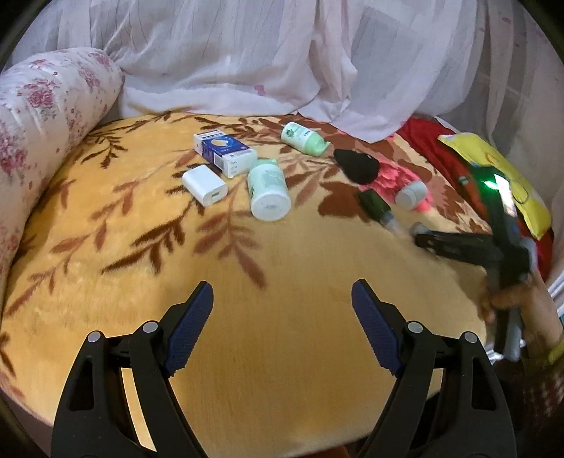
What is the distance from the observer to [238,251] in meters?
0.22

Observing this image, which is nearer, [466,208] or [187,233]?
[187,233]

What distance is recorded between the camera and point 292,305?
164 mm

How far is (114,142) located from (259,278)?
439 millimetres

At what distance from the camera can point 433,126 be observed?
0.52m

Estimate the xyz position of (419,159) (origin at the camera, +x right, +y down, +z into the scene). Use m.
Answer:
(0.387, -0.197, 0.508)

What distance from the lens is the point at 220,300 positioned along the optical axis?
16.2 cm

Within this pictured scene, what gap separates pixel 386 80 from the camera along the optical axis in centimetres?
45.2

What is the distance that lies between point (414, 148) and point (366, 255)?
508 millimetres

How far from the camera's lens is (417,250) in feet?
0.83

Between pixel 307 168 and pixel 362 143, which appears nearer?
pixel 307 168

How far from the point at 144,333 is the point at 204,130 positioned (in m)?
0.43

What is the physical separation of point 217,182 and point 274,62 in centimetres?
37.5

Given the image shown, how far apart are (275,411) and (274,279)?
0.364ft

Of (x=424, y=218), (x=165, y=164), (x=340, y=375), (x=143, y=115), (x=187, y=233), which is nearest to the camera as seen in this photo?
(x=340, y=375)

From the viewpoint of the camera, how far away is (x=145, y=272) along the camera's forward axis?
0.548 feet

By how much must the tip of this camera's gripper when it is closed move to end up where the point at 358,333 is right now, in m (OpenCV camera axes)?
(0.059, 0.046, 0.017)

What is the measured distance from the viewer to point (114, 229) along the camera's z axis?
19.8 centimetres

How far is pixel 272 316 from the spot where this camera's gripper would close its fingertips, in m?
0.04

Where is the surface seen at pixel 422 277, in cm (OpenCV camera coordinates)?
(15.8, 5.5, 20.7)

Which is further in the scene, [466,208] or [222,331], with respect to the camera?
[466,208]

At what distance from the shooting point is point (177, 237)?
213 mm

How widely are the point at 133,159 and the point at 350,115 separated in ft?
1.74

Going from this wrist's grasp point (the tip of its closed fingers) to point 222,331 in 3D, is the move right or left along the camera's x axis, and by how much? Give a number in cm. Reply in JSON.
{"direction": "left", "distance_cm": 4.4}

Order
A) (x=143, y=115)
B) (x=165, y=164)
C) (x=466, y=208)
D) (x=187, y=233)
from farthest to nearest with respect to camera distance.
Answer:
(x=143, y=115), (x=466, y=208), (x=165, y=164), (x=187, y=233)

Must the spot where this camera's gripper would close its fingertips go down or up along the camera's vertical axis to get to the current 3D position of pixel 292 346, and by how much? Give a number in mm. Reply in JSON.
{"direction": "down", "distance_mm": 48}

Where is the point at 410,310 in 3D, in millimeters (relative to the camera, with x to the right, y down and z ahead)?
(120, 77, 170)
